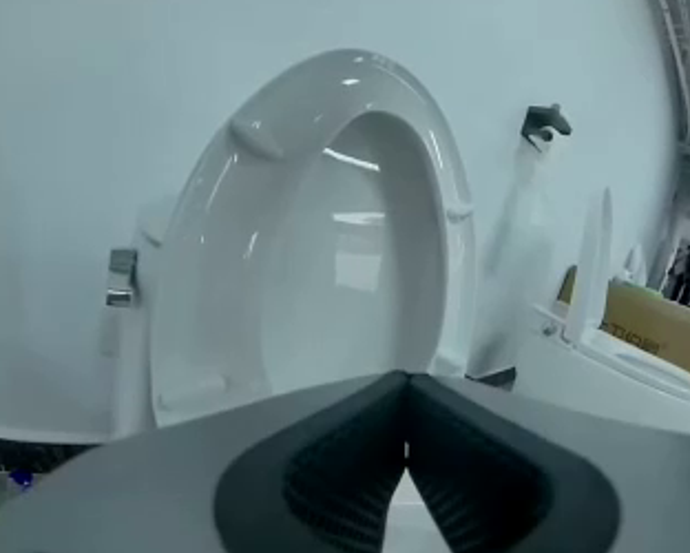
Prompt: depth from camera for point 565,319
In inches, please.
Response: 36.3

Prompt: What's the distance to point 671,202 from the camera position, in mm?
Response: 3106

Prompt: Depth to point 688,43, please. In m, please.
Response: 1.338

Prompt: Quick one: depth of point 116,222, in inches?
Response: 18.1

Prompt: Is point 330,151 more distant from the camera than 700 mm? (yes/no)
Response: no

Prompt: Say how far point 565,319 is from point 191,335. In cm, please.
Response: 105.3

